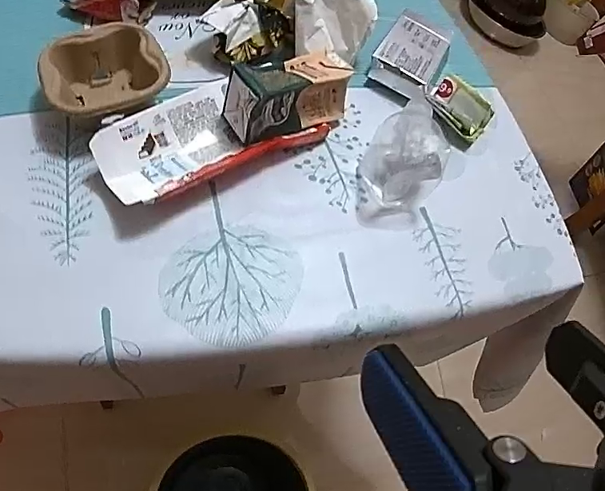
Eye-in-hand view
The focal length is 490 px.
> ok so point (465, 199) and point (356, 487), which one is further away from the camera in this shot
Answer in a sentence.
Point (356, 487) is farther.
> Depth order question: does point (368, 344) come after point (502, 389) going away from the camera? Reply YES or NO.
NO
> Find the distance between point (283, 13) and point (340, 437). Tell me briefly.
Just about 82.9 cm.
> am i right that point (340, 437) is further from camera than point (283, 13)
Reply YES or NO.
YES
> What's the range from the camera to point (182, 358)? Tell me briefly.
Looks like 30.6 cm.
